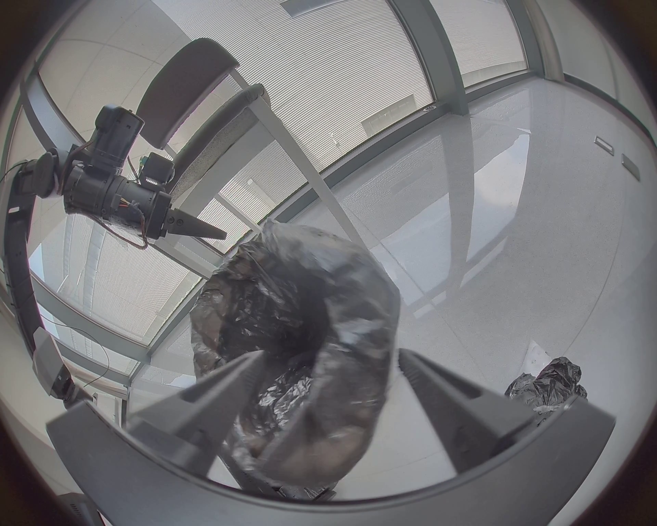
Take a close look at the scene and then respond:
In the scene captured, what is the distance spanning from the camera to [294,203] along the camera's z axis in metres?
0.751

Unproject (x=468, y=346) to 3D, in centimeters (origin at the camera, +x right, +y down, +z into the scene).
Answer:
(25.5, 15.0, 25.1)

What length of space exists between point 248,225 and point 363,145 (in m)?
0.640

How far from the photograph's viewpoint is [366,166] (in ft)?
2.396

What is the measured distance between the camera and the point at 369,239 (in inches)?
20.05

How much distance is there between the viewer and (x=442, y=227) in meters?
0.398

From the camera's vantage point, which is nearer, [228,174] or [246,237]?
[228,174]

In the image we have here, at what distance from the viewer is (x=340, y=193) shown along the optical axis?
71.6cm

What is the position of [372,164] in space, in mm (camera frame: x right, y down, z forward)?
(198, -440, 713)

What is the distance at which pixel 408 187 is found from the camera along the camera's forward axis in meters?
0.531

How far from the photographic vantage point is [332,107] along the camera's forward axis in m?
0.601

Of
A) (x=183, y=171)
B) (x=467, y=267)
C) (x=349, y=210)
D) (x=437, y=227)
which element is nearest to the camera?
(x=183, y=171)

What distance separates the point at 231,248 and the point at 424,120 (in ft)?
3.909

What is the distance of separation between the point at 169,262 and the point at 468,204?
1.322 m

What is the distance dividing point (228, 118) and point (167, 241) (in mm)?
279

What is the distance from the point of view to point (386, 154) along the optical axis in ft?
2.305

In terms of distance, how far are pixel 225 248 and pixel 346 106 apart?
0.910 m

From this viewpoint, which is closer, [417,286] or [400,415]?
[400,415]

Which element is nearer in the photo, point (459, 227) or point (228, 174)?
point (228, 174)

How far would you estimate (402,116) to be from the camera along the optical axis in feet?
2.263

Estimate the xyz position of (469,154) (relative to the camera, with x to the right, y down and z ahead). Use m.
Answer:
(0.497, -0.383, 0.455)

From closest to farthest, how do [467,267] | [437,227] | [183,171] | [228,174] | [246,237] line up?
[183,171] → [228,174] → [467,267] → [437,227] → [246,237]

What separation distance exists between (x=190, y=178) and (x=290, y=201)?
0.552m
